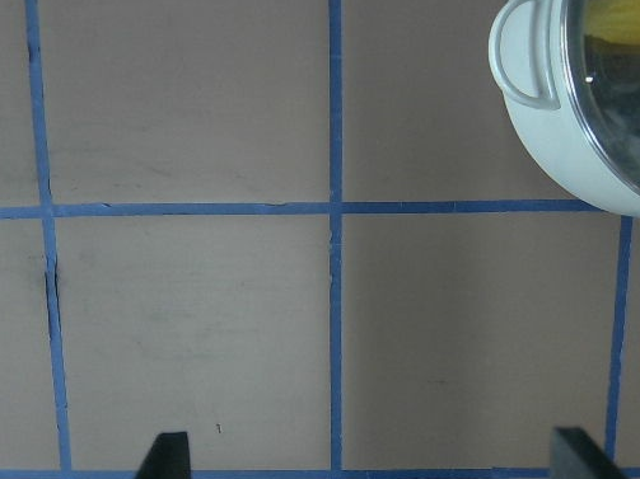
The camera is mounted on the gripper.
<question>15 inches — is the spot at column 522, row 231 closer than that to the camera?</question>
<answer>No</answer>
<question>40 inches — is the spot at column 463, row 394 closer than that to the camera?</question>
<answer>Yes</answer>
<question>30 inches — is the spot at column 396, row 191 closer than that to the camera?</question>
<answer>Yes</answer>
